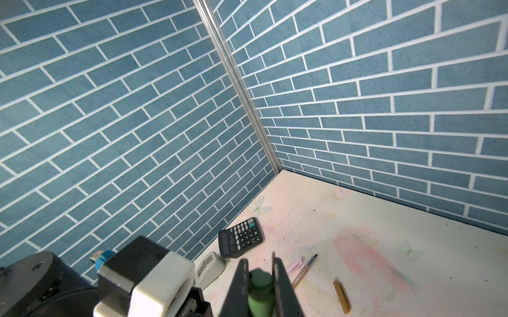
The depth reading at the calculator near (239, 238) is 62.4 cm.
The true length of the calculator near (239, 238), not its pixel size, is 15.3 cm.
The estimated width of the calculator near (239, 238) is 10.4 cm.
